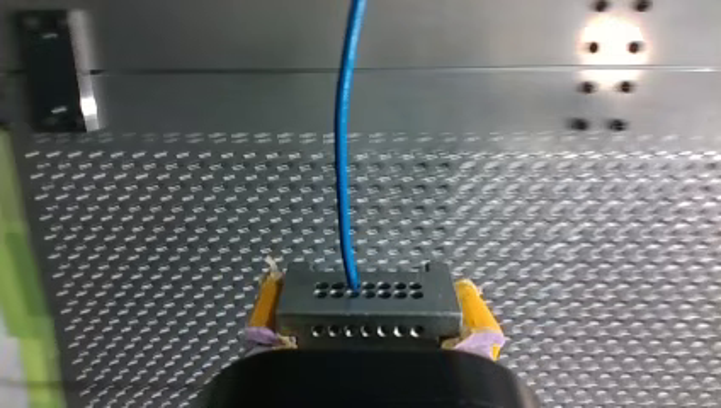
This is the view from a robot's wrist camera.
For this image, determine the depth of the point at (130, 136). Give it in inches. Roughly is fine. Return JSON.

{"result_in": 18}

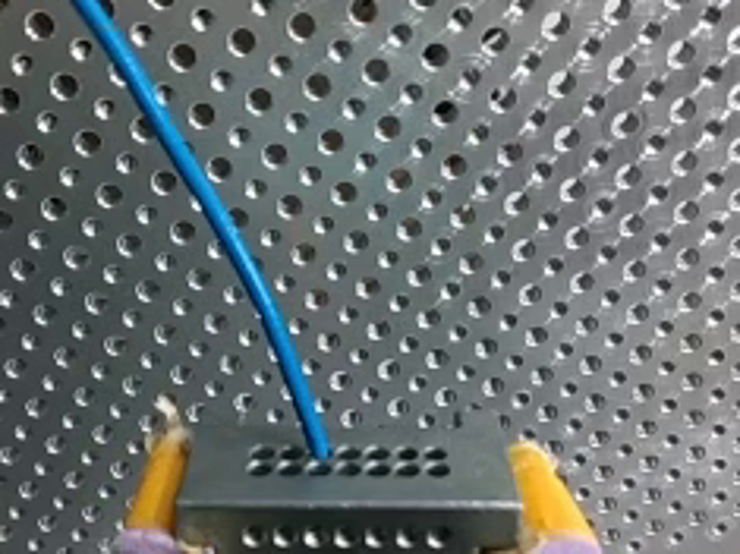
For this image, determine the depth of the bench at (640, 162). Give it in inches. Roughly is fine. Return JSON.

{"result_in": 14}

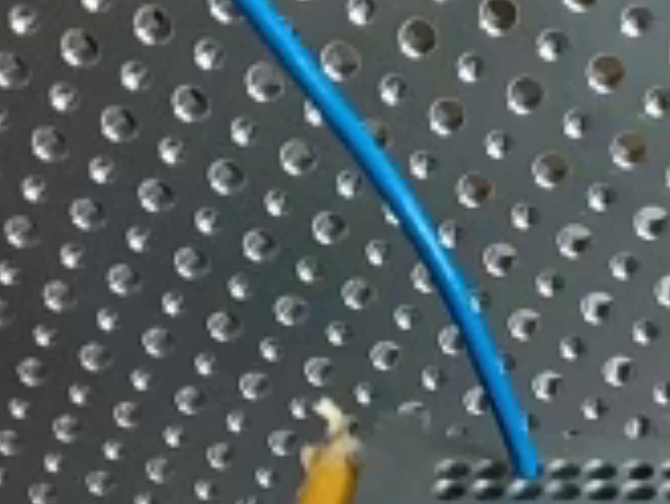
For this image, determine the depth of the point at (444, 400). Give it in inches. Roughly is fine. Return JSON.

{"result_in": 13}

